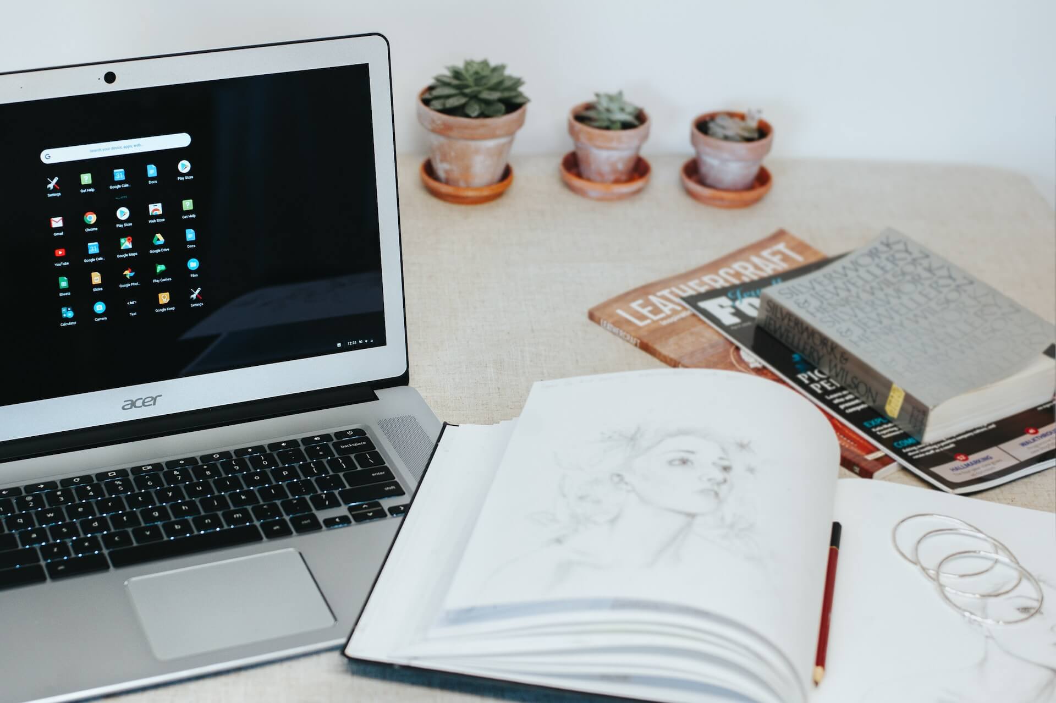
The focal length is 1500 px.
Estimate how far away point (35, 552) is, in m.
0.849
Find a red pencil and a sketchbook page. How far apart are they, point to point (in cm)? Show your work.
Red pencil: at (827, 603), depth: about 83.7 cm
Sketchbook page: at (663, 503), depth: about 82.8 cm
Gap in the image plane: about 10.8 cm
Depth gap = 83.7 - 82.8 = 0.9 cm
Total distance = sqrt(gap in the image plane^2 + depth gap^2) = sqrt(10.8^2 + 0.9^2) = 10.8 cm
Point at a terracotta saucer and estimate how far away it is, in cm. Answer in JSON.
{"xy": [463, 192], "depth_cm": 126.3}
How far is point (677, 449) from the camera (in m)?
0.864
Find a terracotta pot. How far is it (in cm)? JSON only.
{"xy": [469, 144], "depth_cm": 123.7}
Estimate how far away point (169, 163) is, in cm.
91.6
